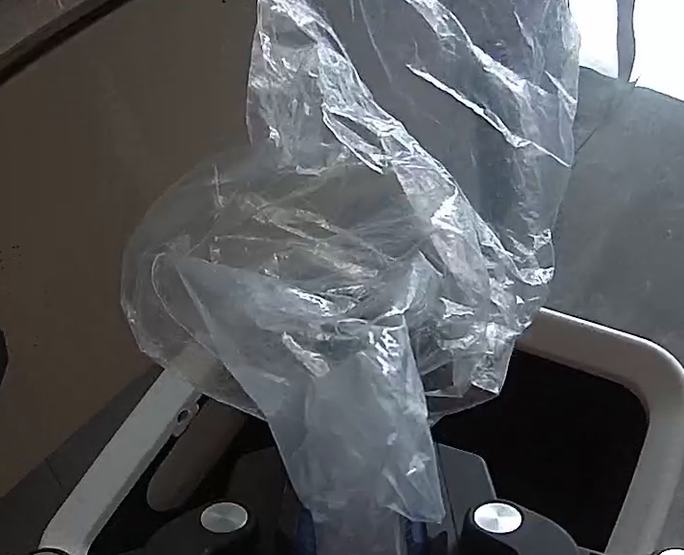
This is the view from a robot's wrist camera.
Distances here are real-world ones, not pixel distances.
distance from the spot at pixel (294, 117) to the spot at pixel (103, 92) is roughly 22.7 centimeters
distance from the spot at pixel (82, 151) to the spot at pixel (138, 199) is roughly 5.1 centimeters
distance from the spot at pixel (282, 66) to the spot at pixel (176, 51) is roughly 22.8 centimeters
The distance from the camera to the spot at pixel (138, 199) is 34.3 centimeters.
